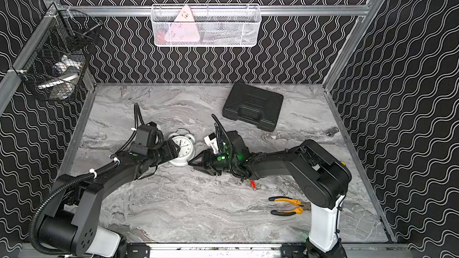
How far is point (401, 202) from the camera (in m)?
0.806
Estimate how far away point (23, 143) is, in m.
0.794
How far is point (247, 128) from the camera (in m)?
1.069
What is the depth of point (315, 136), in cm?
104.1
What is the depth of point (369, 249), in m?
0.789
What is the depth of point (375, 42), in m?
0.945
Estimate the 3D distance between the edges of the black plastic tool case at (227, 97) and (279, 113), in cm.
23.0
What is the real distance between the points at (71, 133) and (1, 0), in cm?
57.6
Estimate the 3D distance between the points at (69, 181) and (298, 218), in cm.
73.0
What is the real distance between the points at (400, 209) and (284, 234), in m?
0.395
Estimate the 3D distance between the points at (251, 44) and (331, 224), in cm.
63.5
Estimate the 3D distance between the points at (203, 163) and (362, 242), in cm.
57.7
